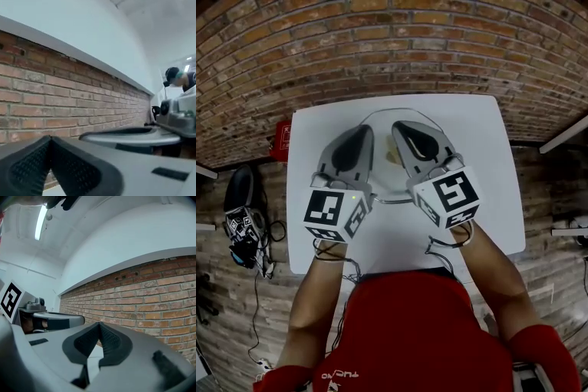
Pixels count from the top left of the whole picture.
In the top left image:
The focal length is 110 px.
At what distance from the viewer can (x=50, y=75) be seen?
0.588 meters

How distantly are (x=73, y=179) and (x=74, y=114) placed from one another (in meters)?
0.654

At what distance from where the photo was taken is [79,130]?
74.3 centimetres

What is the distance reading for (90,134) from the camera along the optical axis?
0.448 feet

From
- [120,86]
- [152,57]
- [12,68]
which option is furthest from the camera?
[152,57]

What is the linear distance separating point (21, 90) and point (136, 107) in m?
1.765

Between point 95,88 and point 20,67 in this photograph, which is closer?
point 20,67

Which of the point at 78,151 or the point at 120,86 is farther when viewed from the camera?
the point at 120,86

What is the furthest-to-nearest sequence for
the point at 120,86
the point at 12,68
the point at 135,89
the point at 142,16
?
the point at 142,16 → the point at 135,89 → the point at 120,86 → the point at 12,68

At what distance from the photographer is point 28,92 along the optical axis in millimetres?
462

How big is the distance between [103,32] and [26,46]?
2.404 feet

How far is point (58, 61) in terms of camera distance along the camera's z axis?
649 millimetres

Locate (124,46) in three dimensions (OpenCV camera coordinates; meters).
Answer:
(0.367, -0.627, 1.429)

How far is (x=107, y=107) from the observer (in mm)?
1086

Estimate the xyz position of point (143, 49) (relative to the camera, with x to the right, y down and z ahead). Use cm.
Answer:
(117.3, -112.4, 279.7)

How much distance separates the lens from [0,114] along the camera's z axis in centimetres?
34.4

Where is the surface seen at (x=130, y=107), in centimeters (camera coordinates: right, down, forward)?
(44.0, 12.8, 164.6)

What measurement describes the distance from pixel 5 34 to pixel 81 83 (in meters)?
0.573

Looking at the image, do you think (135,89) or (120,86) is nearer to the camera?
(120,86)

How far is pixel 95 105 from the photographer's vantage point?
0.925 m

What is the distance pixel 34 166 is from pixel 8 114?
1.443 ft

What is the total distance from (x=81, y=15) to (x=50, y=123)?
30.56 inches

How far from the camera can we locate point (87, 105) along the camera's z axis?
84.1cm
